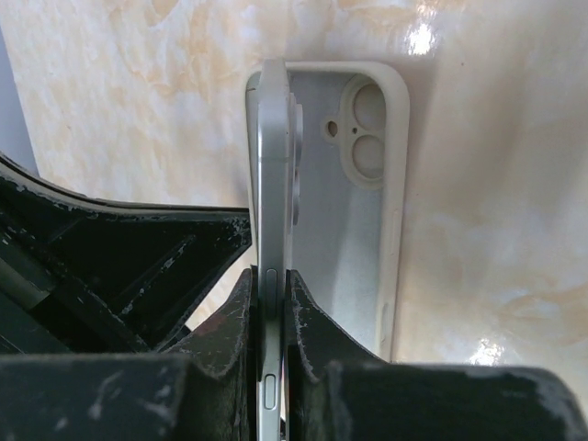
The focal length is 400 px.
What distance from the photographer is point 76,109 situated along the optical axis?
338 millimetres

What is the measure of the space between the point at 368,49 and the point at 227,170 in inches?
4.16

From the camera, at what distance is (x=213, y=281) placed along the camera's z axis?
0.18m

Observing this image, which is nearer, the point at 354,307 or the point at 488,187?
the point at 488,187

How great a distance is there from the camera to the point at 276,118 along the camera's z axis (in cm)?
9.1

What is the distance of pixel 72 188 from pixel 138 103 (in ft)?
0.71

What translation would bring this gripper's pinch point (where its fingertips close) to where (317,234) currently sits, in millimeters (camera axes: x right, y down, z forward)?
(18, -15, 35)

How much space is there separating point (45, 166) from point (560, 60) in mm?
518

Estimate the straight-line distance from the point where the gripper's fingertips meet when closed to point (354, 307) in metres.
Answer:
0.05

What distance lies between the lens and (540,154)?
112 millimetres

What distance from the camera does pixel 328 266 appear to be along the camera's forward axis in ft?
0.61

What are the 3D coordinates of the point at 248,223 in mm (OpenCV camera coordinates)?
(-23, 2, 197)

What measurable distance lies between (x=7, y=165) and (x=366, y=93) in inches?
5.53

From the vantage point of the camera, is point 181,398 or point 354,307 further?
point 354,307

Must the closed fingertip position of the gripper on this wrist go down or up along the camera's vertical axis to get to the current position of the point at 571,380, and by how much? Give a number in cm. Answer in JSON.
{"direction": "down", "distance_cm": 2.9}

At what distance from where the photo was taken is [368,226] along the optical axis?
0.533ft

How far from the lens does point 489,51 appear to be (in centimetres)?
11.2

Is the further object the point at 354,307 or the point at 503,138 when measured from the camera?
the point at 354,307

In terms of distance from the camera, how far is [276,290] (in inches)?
4.23

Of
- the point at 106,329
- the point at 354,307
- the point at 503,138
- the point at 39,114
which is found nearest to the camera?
the point at 503,138

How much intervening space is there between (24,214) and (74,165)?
0.940 ft

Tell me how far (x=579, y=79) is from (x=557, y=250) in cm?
4.7

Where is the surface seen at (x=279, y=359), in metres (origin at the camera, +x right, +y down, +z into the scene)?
(-0.004, 0.038, 0.107)

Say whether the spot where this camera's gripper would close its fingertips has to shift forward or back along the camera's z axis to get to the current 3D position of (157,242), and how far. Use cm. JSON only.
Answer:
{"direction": "forward", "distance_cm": 2.2}

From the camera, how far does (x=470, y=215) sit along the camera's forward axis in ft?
0.43

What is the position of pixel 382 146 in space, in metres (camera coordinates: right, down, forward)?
(0.032, -0.027, 0.146)

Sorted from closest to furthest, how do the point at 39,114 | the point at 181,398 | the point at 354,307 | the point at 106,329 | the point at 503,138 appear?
the point at 181,398
the point at 503,138
the point at 106,329
the point at 354,307
the point at 39,114
